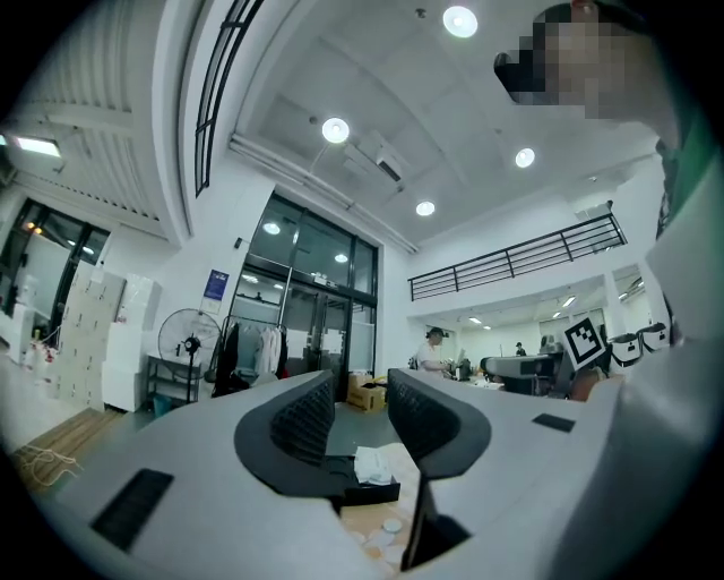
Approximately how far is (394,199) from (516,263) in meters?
4.202

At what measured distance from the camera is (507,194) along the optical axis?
422.0cm

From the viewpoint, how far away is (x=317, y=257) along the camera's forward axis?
4.322 m

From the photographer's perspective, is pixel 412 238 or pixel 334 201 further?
pixel 412 238

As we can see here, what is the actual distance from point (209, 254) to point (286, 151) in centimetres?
342.6

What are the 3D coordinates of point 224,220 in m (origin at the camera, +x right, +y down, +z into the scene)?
(-2.540, -1.263, 2.555)

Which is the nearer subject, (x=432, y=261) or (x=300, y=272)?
(x=300, y=272)

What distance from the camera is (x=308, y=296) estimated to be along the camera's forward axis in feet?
12.521

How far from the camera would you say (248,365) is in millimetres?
2602

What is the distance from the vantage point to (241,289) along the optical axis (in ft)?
9.438

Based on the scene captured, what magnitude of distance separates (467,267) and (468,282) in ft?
1.487

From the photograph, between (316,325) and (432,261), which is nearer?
(316,325)

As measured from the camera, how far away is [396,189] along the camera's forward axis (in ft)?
16.520

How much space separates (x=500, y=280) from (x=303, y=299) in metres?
5.119

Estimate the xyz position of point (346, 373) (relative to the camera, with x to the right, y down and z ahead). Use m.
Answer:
(-0.376, 2.071, 3.943)

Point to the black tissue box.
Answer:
(364, 492)

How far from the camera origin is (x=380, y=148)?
3302mm

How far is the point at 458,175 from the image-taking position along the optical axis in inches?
167.82
